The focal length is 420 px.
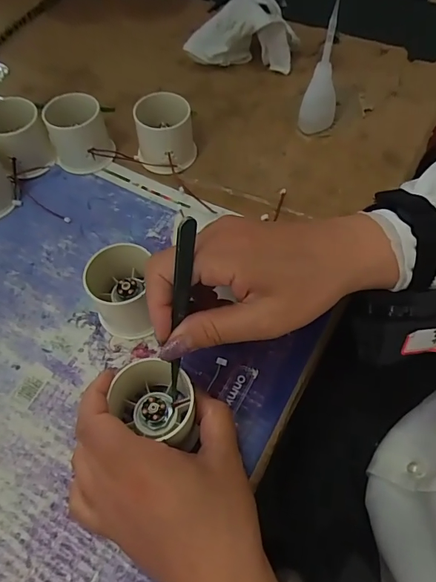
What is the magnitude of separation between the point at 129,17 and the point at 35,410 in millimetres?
500

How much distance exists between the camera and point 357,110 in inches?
17.05

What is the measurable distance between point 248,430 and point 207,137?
288 millimetres

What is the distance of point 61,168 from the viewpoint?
406mm

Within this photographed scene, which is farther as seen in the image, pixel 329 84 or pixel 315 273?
pixel 329 84

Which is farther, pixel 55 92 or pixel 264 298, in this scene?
pixel 55 92

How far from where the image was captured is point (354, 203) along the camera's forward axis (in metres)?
0.372

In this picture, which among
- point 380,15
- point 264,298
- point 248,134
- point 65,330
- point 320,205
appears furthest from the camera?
point 380,15

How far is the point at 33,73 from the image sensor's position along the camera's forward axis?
1.531 ft

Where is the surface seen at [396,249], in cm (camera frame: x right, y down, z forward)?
(10.1, -2.3, 23.8)

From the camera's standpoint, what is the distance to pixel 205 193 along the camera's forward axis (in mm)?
388

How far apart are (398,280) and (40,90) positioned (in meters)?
0.424

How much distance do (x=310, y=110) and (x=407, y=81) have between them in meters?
0.134

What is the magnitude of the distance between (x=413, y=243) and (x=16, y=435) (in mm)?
284

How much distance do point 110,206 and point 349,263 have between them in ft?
0.787

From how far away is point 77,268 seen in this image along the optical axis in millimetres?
353

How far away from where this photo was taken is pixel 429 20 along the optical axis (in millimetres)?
537

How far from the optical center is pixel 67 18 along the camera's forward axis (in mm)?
539

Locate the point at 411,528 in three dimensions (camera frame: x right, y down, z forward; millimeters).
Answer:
(116, 142, 251)

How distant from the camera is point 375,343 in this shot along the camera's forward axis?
24.9 cm

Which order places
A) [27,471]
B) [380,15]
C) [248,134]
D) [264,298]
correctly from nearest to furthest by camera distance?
1. [264,298]
2. [27,471]
3. [248,134]
4. [380,15]

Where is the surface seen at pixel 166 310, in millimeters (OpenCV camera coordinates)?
(-27, 10, 220)

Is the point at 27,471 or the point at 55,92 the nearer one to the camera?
the point at 27,471
